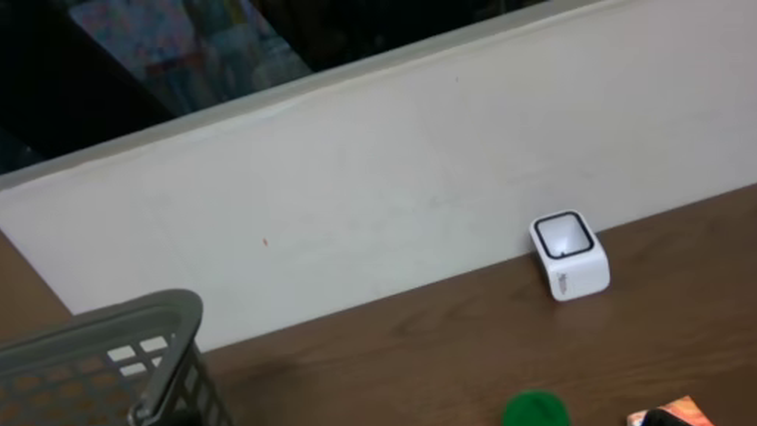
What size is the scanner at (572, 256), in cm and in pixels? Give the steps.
Real size ~ 13.4 cm
Edges: (557, 213), (586, 295)
Size in pixels = sqrt((586 - 557)**2 + (295 - 213)**2) = 87 px
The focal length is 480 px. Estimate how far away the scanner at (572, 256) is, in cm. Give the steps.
Distance = focal length * real size / size in pixels = 480 * 13.4 / 87 = 73.9 cm
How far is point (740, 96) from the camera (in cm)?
73.9
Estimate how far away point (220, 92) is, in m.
0.677
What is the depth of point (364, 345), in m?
0.748
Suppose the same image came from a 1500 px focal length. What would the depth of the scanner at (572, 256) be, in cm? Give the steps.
Distance = focal length * real size / size in pixels = 1500 * 13.4 / 87 = 231.0 cm
